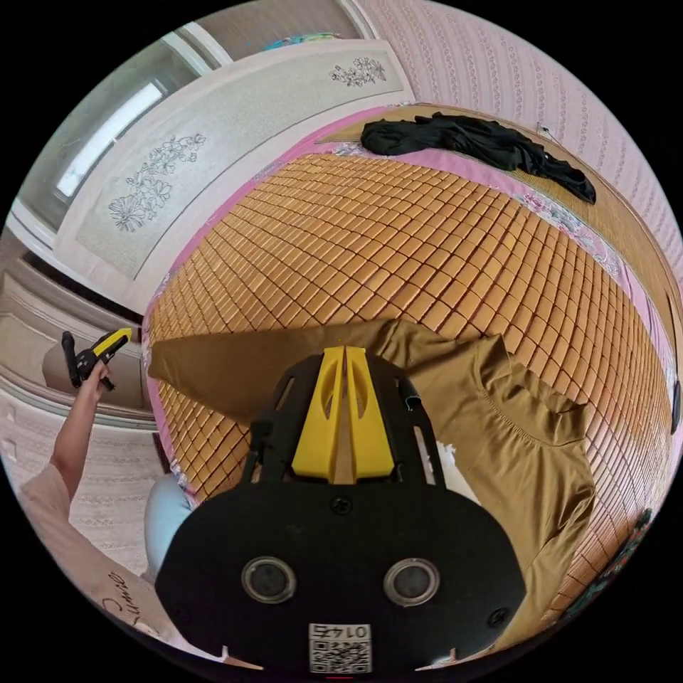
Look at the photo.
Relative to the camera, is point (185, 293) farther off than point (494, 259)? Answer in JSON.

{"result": true}

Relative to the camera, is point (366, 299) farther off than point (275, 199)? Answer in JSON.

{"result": false}

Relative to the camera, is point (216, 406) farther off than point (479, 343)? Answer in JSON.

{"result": true}

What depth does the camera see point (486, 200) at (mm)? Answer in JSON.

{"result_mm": 324}

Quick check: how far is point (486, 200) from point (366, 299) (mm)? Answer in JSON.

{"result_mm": 410}

